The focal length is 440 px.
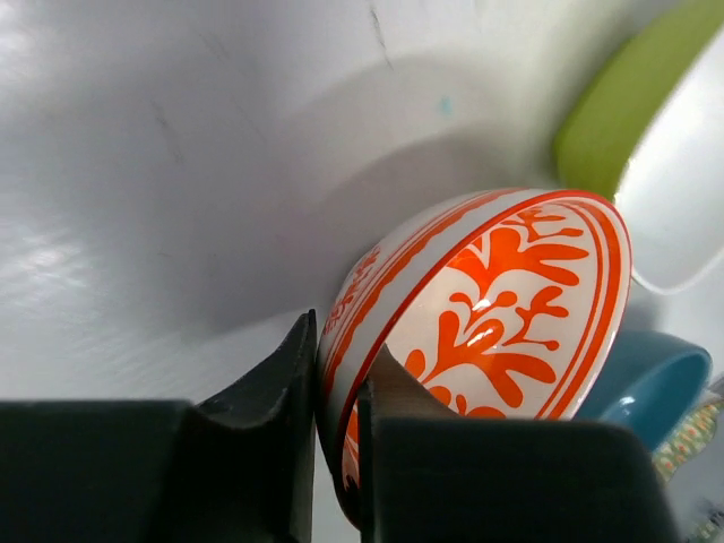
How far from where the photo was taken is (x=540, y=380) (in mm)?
169

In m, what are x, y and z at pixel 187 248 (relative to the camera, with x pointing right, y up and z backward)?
(-0.050, 0.008, -0.129)

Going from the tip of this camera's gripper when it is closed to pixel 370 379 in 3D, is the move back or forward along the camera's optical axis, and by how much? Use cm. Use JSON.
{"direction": "back", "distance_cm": 5.8}

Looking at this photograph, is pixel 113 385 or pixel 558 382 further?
pixel 558 382

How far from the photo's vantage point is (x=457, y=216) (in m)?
0.111

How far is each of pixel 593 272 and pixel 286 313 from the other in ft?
0.353

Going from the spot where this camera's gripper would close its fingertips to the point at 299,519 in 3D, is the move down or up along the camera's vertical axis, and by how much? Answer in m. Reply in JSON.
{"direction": "down", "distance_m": 0.023}

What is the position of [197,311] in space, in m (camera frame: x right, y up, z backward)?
(-0.052, -0.012, -0.140)

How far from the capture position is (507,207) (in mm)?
107

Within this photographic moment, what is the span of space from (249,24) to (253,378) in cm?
8.5

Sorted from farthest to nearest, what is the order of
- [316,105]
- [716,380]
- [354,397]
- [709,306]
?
[716,380]
[709,306]
[316,105]
[354,397]

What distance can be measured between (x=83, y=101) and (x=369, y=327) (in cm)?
8.4

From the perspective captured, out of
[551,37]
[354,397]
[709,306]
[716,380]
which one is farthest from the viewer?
[716,380]

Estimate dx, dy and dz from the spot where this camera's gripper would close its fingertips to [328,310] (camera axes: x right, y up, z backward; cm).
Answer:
(-0.6, 0.4, -1.4)

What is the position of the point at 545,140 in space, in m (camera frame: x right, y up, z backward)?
(0.073, 0.052, -0.172)

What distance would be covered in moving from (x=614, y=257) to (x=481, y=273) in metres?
0.044

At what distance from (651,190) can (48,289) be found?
0.236 metres

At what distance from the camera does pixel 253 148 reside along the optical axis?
12.4 cm

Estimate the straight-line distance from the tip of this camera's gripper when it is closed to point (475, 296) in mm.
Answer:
55

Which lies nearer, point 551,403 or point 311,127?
point 311,127

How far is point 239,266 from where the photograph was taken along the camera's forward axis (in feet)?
0.456

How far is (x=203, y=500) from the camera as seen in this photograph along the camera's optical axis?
37 millimetres

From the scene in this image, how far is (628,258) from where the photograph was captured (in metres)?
0.144

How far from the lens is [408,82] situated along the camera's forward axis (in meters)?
0.135

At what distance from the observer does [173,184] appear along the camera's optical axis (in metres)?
0.119
